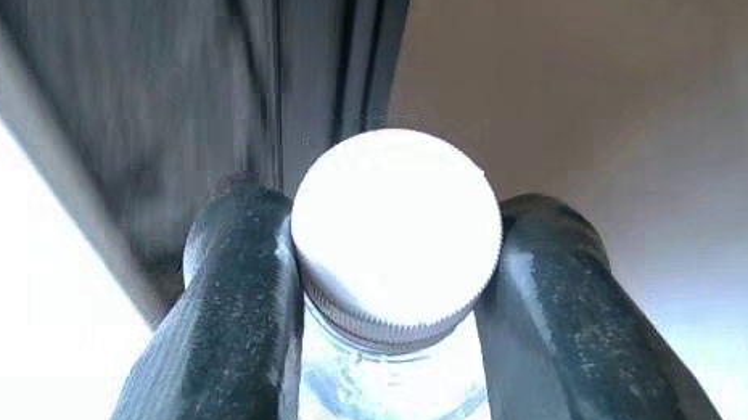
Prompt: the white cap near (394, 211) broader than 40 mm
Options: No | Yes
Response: No

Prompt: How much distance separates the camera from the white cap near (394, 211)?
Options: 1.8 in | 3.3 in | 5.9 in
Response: 3.3 in

